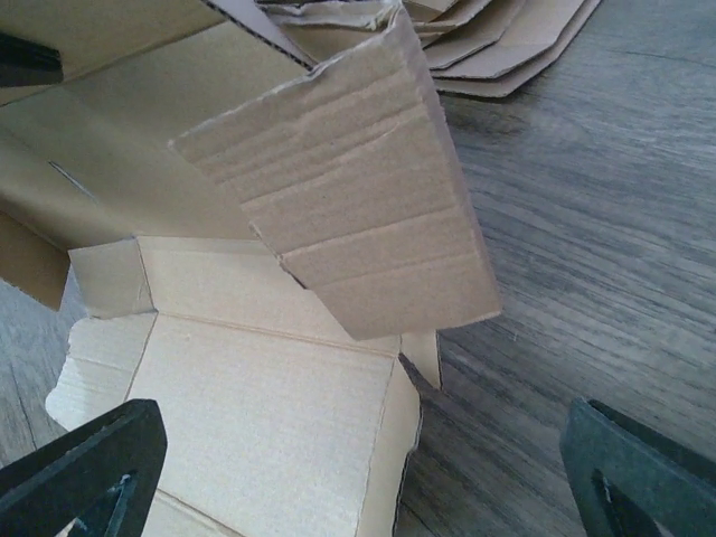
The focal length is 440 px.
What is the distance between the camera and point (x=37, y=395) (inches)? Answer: About 12.1 inches.
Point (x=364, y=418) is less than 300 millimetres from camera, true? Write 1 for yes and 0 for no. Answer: 1
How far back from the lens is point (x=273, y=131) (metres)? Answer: About 0.087 metres.
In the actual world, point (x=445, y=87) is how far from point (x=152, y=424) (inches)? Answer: About 9.6 inches.
